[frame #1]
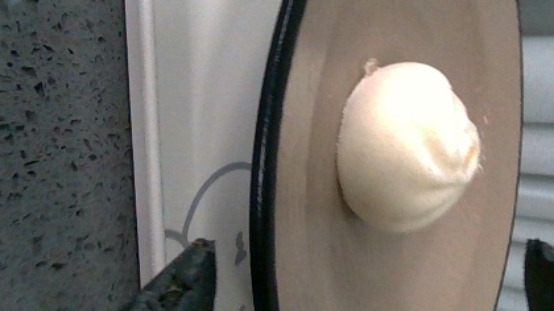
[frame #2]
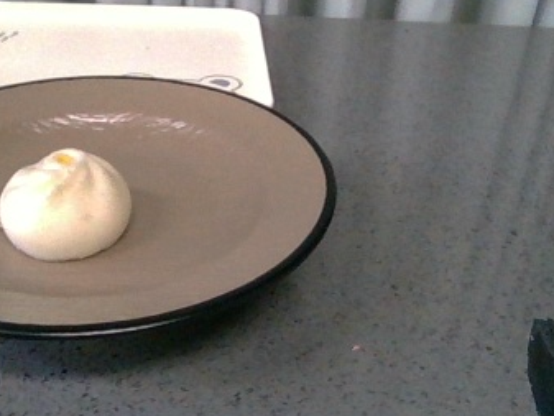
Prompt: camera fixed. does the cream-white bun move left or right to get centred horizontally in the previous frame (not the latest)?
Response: left

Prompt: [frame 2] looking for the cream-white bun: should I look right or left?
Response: left

